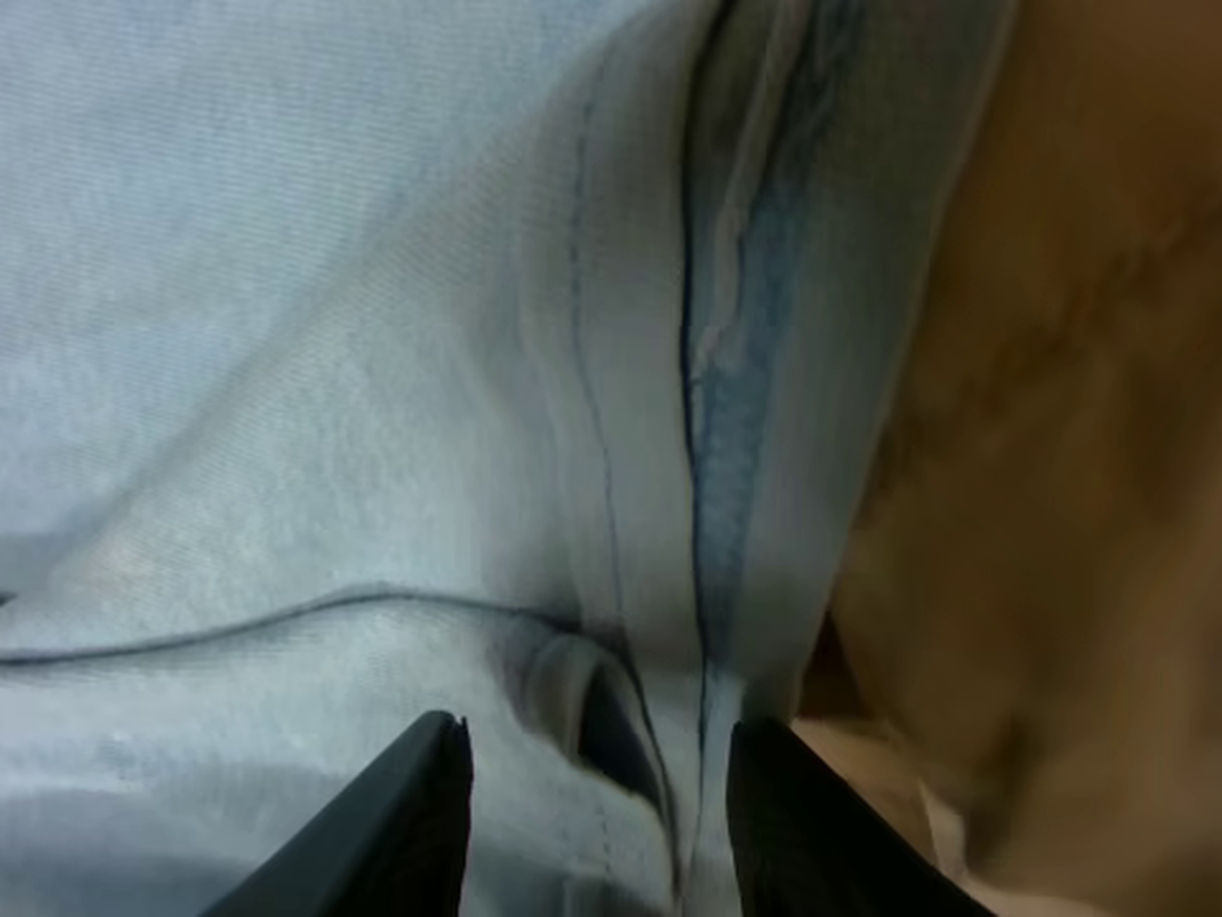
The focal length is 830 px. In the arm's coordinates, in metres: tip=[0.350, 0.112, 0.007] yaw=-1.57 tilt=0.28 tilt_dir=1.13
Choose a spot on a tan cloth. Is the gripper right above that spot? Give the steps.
Tan cloth: at (1126, 610)
Where the gripper would land: (620, 694)
Gap right in the picture ≈ 0.055 m
Gap up in the picture ≈ 0.021 m
Picture right, in the arm's axes = (cos(yaw), sin(yaw)) = (cos(-1.57), sin(-1.57)) = (0.001, -1.000)
Picture up, in the arm's axes = (-sin(yaw), cos(yaw)) = (1.000, 0.001)
Move = gap right · picture right + gap up · picture up = 0.055 · (0.001, -1.000) + 0.021 · (1.000, 0.001) = (0.021, -0.055) m
New position = tip + move = (0.350, 0.112) + (0.021, -0.055) = (0.371, 0.057) m
Length of the move = √(0.021² + (-0.055)²) = 0.059 m
Lined up (within 0.02 m)? 0.059 ≥ 0.02, so no
